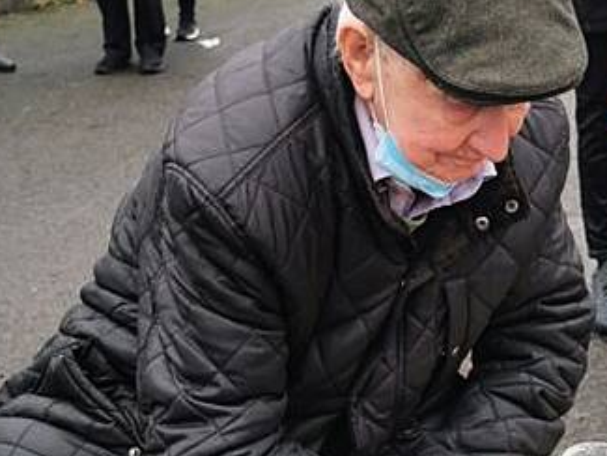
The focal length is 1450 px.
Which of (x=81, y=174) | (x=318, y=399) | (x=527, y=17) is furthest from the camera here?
(x=81, y=174)

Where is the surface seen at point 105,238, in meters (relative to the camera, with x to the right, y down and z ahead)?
(-0.69, 0.04, 5.12)

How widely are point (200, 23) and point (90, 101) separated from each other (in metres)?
2.20

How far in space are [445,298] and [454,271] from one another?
0.13 feet

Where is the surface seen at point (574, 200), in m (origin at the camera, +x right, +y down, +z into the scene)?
(0.98, -0.10, 5.23)

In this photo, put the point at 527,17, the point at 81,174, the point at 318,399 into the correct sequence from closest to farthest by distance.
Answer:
the point at 527,17, the point at 318,399, the point at 81,174

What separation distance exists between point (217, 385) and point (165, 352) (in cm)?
8

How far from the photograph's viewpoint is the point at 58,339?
2073mm

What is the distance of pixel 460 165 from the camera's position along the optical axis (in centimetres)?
177

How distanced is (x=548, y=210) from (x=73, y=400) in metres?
0.71

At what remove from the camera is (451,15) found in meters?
1.62

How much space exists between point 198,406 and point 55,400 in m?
0.30

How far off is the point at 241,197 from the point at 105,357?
36cm

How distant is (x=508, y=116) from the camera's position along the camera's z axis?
5.69 ft

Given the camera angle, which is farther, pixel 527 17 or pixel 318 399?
pixel 318 399

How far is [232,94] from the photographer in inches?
73.8

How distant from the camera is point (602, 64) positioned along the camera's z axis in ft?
12.7

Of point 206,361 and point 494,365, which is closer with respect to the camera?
point 206,361

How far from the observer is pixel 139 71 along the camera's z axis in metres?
7.81

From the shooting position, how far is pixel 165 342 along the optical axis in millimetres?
1826

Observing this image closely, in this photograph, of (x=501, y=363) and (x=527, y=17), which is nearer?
(x=527, y=17)

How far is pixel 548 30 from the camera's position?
64.5 inches

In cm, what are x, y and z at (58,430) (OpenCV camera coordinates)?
(-33, 27, 198)
